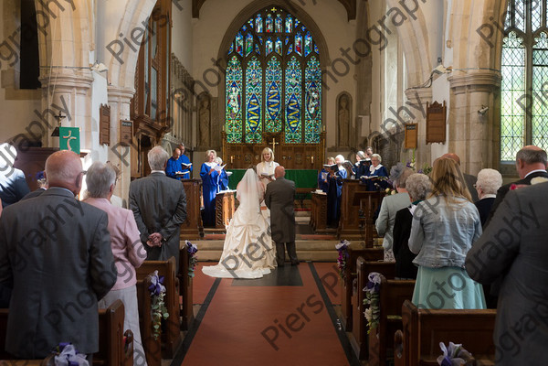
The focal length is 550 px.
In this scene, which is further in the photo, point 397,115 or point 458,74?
point 397,115

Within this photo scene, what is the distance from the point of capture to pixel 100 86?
10.1 meters

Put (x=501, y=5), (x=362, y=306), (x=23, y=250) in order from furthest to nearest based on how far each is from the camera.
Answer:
(x=501, y=5), (x=362, y=306), (x=23, y=250)

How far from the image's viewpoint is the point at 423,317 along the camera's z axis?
9.51 feet

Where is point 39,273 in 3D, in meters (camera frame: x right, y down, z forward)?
(-1.08, 0.41, 2.55)

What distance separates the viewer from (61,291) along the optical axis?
2.55 meters

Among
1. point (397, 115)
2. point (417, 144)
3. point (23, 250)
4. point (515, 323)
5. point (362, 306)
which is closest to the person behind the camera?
point (515, 323)

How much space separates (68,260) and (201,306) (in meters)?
4.09

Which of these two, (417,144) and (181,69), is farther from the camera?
(181,69)

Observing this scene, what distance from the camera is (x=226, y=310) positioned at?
20.6ft

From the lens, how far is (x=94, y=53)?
10.1 m

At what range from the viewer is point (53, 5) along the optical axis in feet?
30.5

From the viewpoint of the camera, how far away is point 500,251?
2.14 m

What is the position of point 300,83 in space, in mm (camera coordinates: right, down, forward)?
(1031, -3924, 21969)

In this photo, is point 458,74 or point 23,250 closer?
point 23,250

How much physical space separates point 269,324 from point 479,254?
3800mm

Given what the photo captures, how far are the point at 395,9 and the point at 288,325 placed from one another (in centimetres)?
770

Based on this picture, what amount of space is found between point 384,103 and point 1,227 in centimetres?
1490

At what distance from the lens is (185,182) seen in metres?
10.3

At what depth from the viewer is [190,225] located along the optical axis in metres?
10.5

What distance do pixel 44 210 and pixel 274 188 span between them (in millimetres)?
6492

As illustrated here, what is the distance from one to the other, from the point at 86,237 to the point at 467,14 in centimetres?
789

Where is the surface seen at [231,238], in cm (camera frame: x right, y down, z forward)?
(-68, 88, 883)
